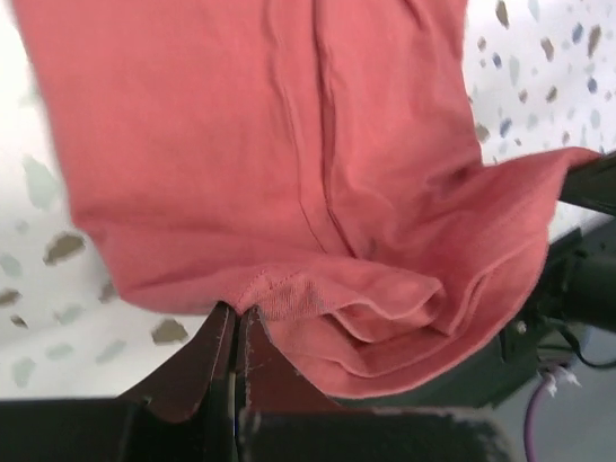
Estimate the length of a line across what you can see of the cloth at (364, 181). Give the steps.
Real span ≈ 22.9 cm
Opposite edges: (67, 181), (561, 181)
Span in pixels = 561 - 67 = 494 px
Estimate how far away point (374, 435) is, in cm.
3.2
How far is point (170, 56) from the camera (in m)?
0.198
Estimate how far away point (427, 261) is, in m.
0.228
